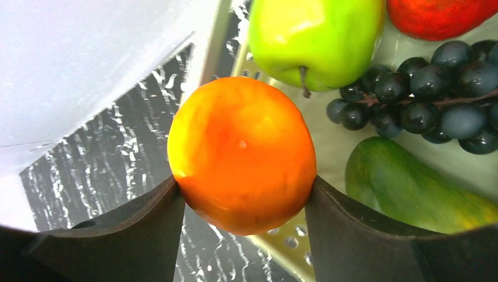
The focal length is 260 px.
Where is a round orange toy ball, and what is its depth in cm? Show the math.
Pixel: (240, 152)
Endpoints: (208, 83), (276, 227)
Size in the image = sqrt((276 - 208)**2 + (227 - 83)**2) = 159 px
True size ~ 7.7 cm
Distance from the camera = focal length * true size / size in the image = 260 * 7.7 / 159 = 12.6 cm
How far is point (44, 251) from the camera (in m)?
0.046
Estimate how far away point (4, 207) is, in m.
0.686
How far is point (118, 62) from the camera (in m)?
0.295
